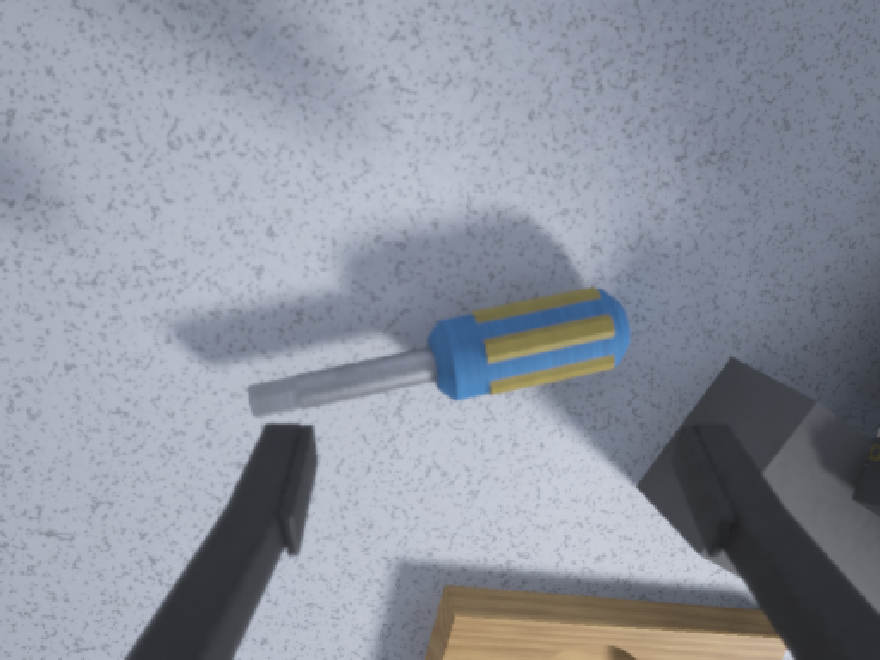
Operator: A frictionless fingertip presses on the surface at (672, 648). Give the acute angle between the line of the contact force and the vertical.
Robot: 0 degrees
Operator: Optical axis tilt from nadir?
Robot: 20 degrees
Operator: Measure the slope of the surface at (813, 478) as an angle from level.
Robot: 0 degrees
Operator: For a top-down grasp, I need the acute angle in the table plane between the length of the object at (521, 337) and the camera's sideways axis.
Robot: 9 degrees
